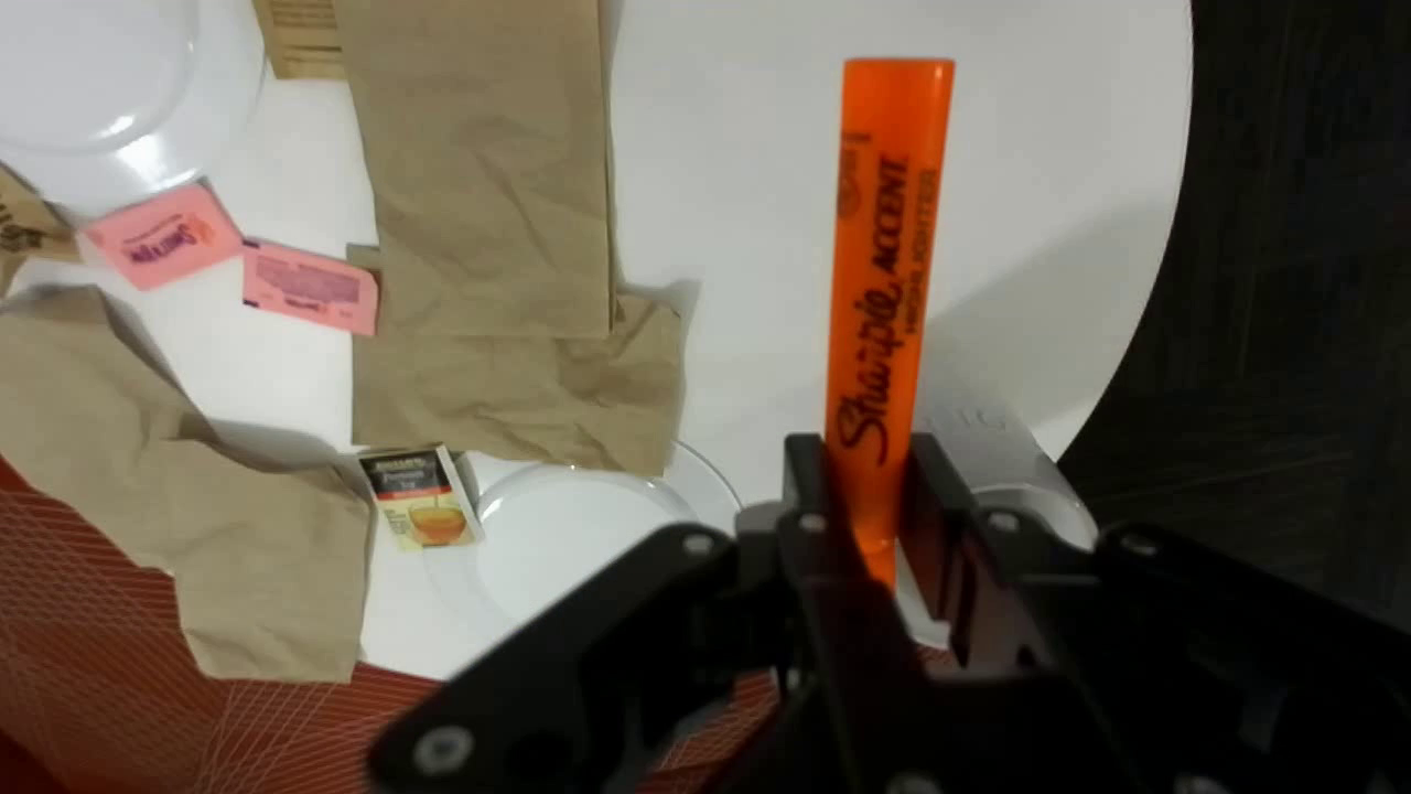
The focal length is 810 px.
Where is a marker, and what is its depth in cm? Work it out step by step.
Location: (887, 253)
Edges: (830, 316), (921, 326)
Size in pixels = sqrt((921 - 830)**2 + (326 - 316)**2) = 92 px
Actual size ~ 1.5 cm
Depth = focal length * actual size / size in pixels = 810 * 1.5 / 92 = 13.2 cm
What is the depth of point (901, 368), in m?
0.14
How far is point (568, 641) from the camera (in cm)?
9.9
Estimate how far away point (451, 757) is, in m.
0.08
